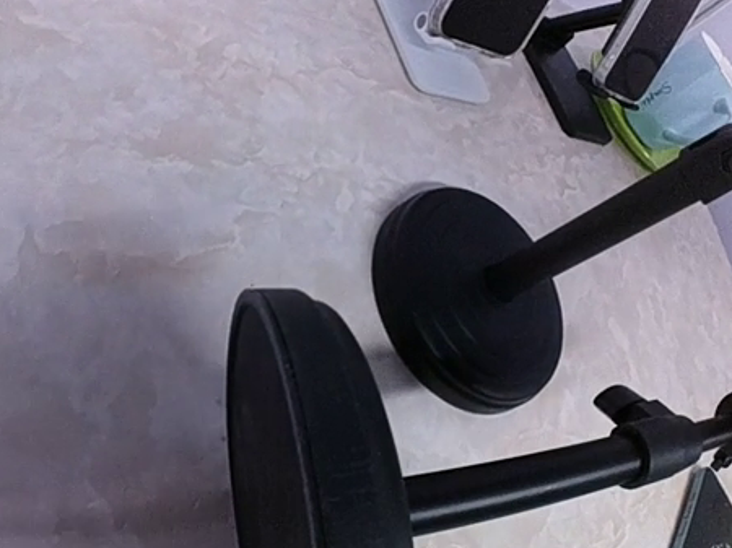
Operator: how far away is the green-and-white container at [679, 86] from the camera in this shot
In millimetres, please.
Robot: 440
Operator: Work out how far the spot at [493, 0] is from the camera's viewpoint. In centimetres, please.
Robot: 29.7
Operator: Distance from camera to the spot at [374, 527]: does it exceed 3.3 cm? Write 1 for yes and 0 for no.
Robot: 1
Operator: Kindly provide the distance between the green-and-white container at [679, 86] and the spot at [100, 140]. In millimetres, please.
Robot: 462
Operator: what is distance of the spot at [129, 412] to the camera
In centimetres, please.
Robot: 17.0
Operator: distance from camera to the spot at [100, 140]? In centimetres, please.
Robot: 20.1
